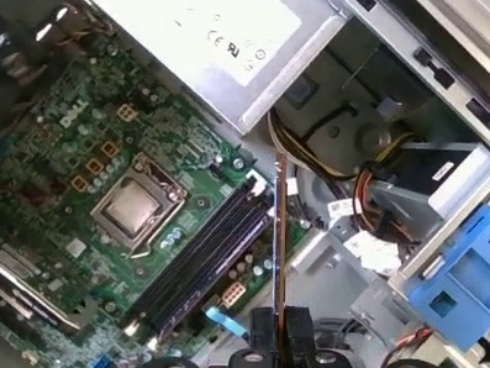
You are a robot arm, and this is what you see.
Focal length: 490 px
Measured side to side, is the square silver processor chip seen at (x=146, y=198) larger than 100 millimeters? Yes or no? No
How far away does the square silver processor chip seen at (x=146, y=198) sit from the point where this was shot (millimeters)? Looks like 386 millimeters.
